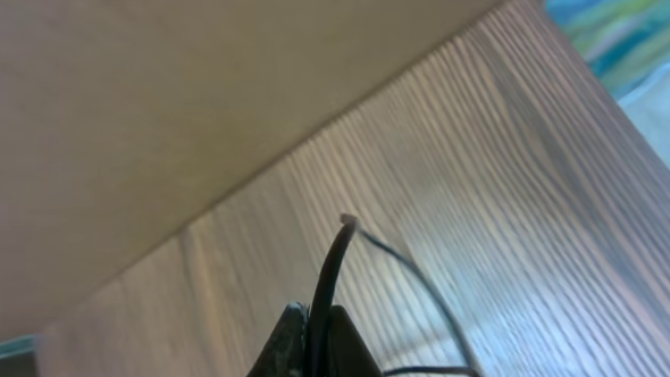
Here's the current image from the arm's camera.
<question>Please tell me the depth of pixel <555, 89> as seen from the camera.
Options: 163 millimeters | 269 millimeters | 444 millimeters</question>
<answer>269 millimeters</answer>
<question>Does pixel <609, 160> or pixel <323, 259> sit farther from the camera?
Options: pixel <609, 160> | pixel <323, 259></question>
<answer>pixel <323, 259></answer>
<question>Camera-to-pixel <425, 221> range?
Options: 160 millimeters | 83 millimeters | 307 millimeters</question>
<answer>307 millimeters</answer>
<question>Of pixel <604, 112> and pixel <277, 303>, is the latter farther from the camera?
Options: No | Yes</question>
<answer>Yes</answer>
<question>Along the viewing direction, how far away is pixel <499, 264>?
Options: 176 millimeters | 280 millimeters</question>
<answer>280 millimeters</answer>
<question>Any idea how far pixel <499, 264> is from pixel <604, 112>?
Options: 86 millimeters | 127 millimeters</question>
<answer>127 millimeters</answer>
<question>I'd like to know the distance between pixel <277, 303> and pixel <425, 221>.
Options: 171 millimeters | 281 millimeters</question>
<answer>171 millimeters</answer>
